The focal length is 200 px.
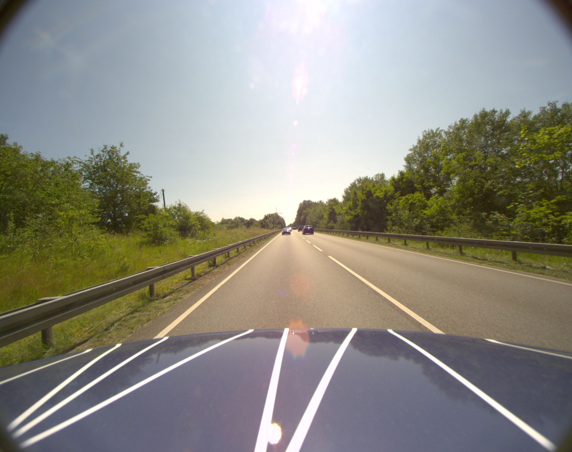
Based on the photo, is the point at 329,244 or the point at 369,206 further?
the point at 369,206

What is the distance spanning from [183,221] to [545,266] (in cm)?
1852

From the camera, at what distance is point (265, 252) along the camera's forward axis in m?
13.1

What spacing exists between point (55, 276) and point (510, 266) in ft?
45.0

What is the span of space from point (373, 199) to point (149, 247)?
22.8 m

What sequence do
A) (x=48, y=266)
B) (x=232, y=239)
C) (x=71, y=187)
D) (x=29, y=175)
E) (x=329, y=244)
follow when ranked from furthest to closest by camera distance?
1. (x=232, y=239)
2. (x=329, y=244)
3. (x=71, y=187)
4. (x=29, y=175)
5. (x=48, y=266)

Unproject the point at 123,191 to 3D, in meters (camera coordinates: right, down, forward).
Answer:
(-14.15, -3.15, 17.35)

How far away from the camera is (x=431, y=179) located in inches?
972

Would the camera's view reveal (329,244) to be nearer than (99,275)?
No

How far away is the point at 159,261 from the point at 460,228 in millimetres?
16200

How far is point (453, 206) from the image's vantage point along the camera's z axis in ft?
58.3

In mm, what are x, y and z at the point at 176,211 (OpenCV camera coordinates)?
(-8999, -1336, 16320)

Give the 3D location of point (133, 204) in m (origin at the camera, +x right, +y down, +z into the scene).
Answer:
(-13.66, -2.08, 17.91)

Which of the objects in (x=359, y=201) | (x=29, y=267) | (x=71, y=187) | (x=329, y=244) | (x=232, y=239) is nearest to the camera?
(x=29, y=267)

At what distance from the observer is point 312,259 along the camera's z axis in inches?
382

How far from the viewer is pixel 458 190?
16.1 metres

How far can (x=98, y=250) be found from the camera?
7.97m

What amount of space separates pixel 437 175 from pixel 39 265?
32.3 metres

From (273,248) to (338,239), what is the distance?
8.67 m

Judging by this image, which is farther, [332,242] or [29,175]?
[332,242]

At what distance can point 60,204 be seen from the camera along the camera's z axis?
9244mm

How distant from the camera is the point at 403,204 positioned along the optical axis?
18.8 meters

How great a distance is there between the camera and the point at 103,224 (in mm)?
17167
